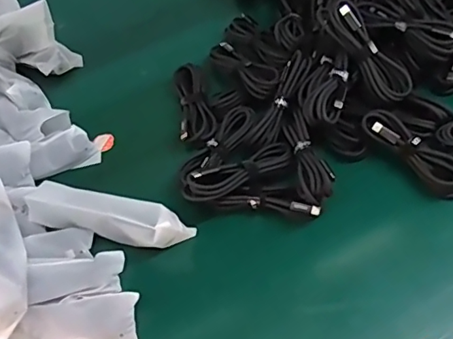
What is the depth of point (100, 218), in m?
0.451
